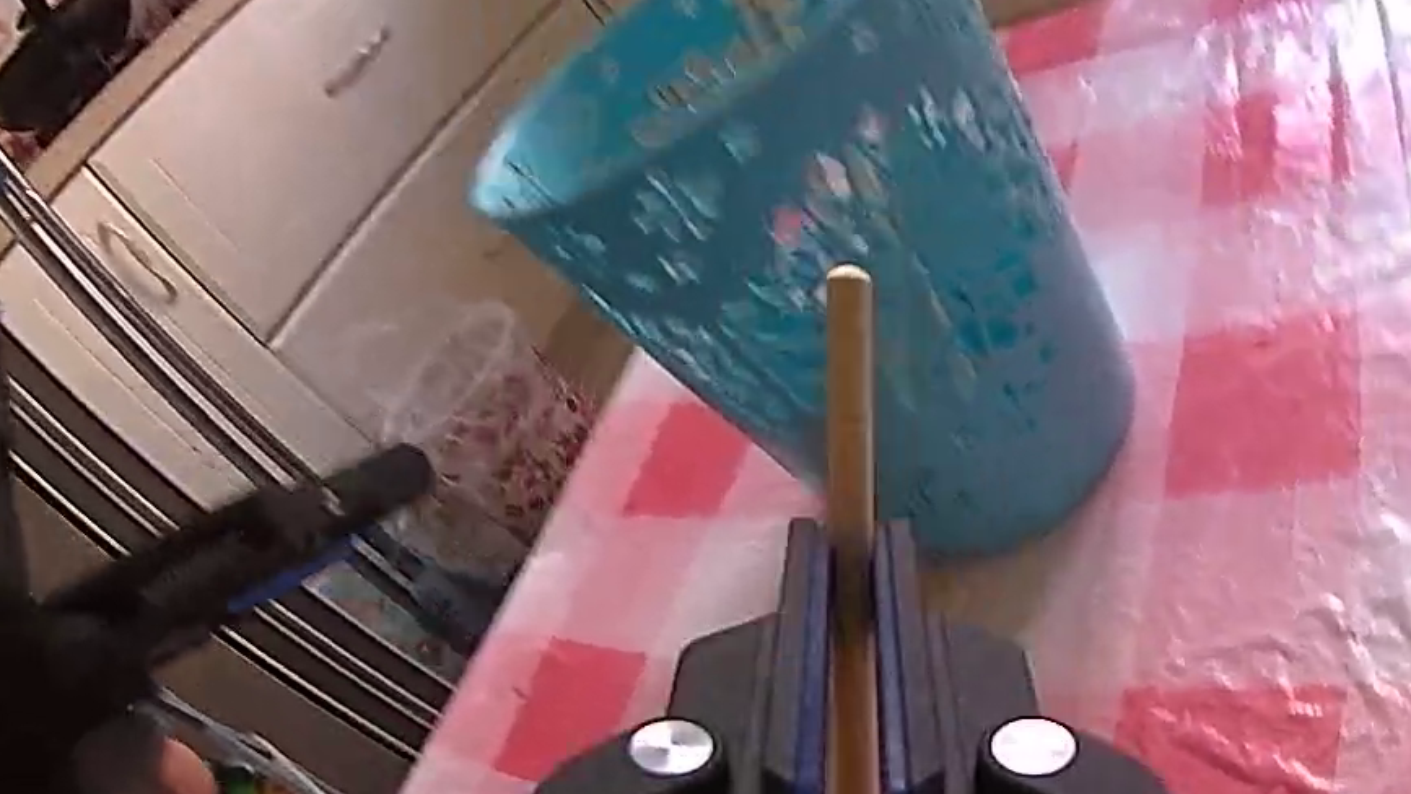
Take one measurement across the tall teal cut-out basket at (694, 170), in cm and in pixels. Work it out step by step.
Actual span ≈ 10.6 cm
Opposite edges: (632, 338), (1048, 162)
Apparent span = √((1048 - 632)² + (338 - 162)²) = 452 px
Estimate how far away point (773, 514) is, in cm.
34.1
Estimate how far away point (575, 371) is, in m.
1.487
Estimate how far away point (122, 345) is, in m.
0.686
